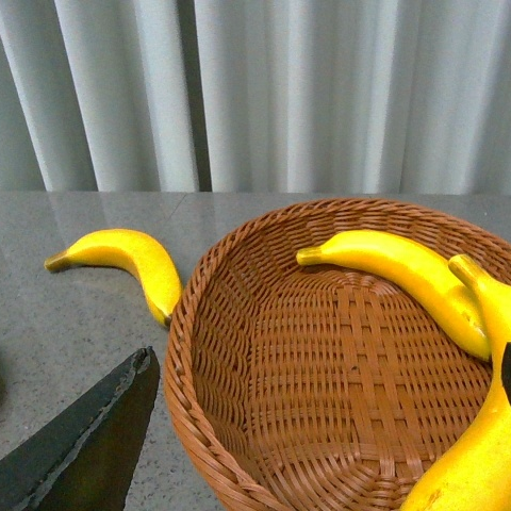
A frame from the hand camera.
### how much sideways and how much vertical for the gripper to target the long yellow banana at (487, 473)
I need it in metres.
0.081 to the right / 0.101 down

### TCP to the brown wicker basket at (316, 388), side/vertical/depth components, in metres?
0.014 to the right / 0.145 down / 0.126 forward

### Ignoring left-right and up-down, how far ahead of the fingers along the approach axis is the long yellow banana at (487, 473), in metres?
0.036

